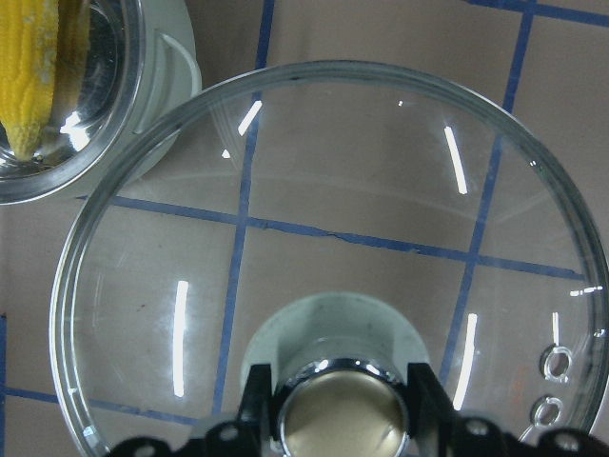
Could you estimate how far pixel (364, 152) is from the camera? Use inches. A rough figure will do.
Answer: 16
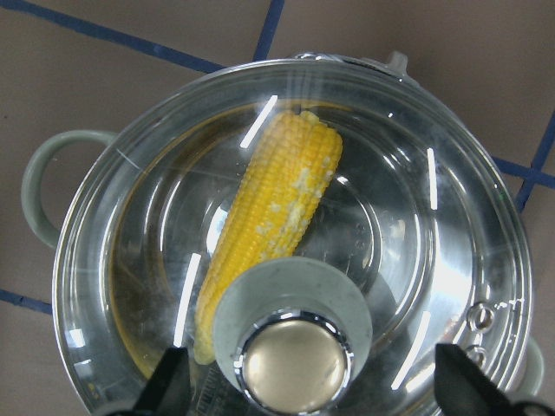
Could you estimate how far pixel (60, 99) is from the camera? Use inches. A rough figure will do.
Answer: 13
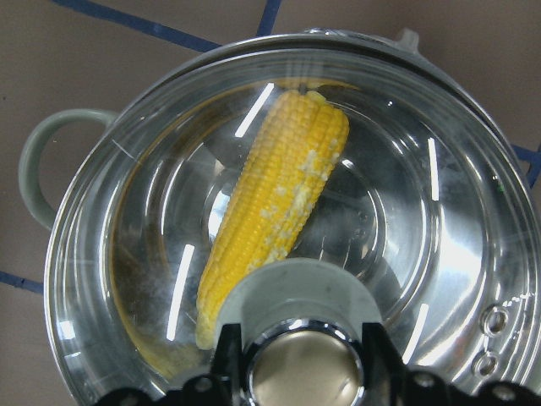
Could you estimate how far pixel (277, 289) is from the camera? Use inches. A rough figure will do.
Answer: 6
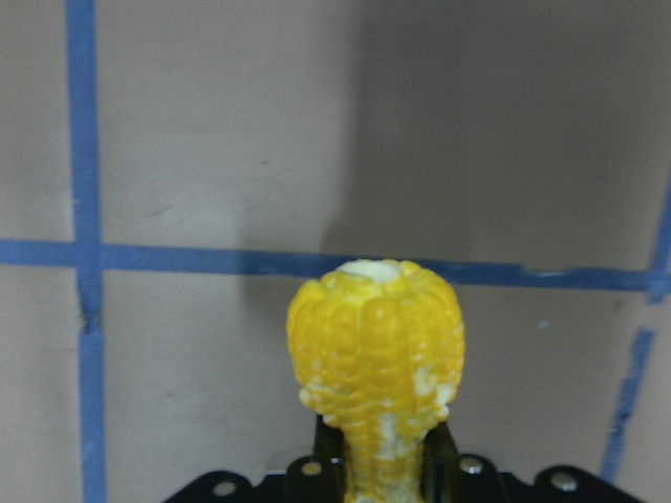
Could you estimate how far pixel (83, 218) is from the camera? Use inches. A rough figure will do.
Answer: 7
